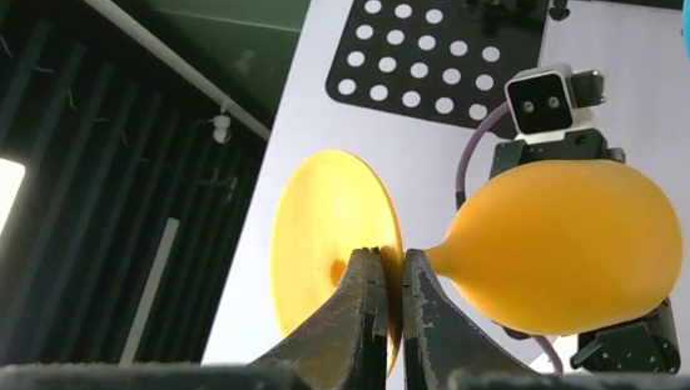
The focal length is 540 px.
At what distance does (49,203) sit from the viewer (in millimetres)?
2027

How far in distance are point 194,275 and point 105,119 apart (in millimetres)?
1017

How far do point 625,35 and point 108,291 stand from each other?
219.9 centimetres

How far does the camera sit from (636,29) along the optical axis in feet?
2.93

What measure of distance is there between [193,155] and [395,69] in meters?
2.19

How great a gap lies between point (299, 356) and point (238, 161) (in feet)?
10.11

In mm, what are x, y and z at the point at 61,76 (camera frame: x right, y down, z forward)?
(-954, -404, 1949)

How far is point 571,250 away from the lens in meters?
0.17

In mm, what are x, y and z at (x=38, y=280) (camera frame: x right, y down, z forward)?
(-1085, 305, 2074)

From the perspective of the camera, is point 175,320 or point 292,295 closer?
point 292,295

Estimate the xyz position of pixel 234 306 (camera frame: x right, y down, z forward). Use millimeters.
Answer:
(-195, 202, 1014)

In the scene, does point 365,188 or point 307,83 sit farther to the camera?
point 307,83

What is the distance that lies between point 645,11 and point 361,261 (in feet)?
3.27

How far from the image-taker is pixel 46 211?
2.02m

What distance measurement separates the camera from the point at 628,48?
89.2 cm

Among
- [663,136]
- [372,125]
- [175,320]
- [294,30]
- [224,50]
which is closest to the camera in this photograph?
[663,136]

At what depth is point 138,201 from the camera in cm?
245.1

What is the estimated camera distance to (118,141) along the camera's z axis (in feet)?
7.42

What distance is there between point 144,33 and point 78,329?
1183mm

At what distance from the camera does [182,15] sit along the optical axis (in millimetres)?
1935

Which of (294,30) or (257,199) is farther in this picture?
(294,30)

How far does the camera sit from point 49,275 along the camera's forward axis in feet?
6.91

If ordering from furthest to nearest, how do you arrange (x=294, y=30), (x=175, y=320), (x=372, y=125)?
(x=175, y=320)
(x=294, y=30)
(x=372, y=125)
